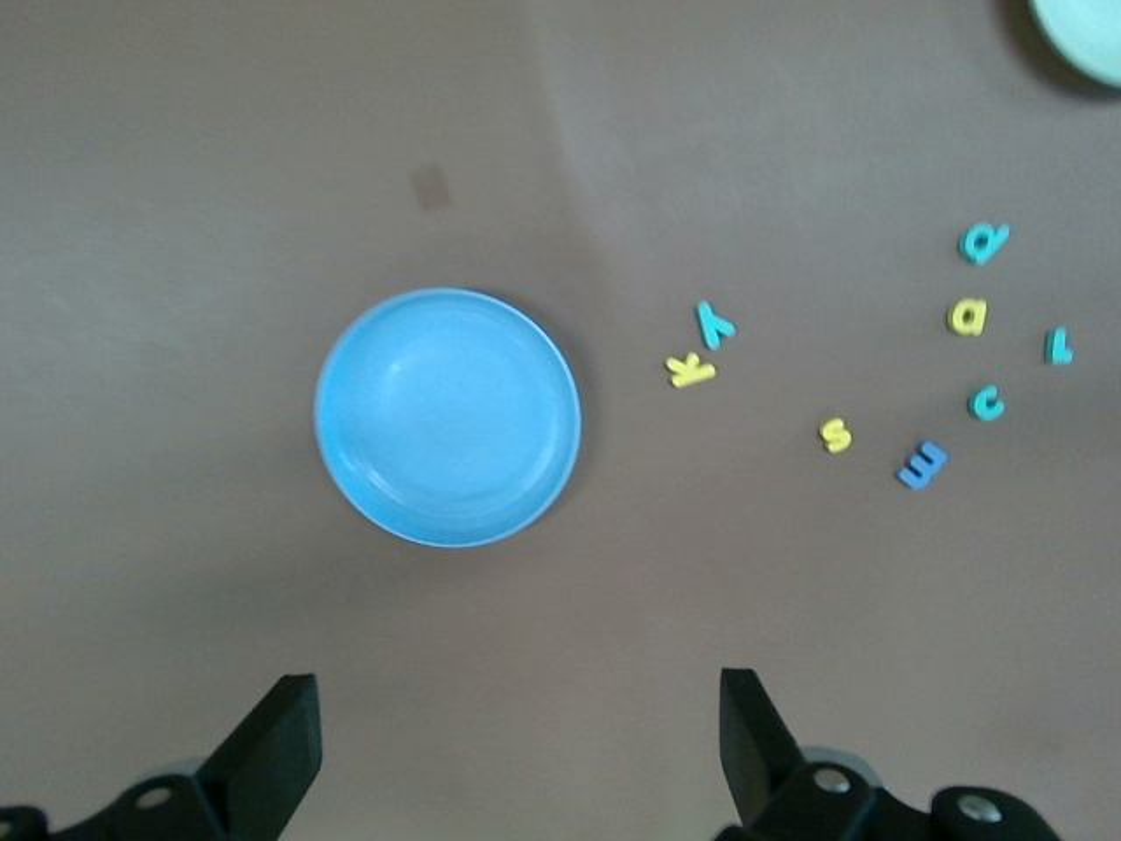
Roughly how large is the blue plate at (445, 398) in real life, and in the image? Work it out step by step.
True size ≈ 19.8 cm
Opposite edges: (316, 417), (580, 417)
Size in the image = 580 - 316 = 264 px
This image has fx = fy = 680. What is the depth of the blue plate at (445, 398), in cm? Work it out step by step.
Distance from the camera = focal length × true size / size in the image = 680 × 19.8 / 264 = 51.0 cm
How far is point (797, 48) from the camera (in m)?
0.481
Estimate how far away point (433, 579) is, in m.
0.562
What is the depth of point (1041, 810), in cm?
61.6
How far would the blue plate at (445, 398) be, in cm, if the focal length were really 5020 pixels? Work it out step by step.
Distance from the camera = focal length × true size / size in the image = 5020 × 19.8 / 264 = 376.5 cm
